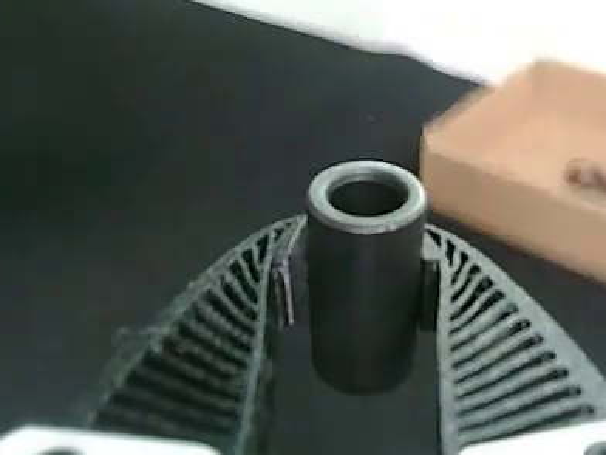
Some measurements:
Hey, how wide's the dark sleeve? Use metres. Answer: 0.019 m.
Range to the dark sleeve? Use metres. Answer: 0.113 m.
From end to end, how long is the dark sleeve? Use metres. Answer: 0.041 m.
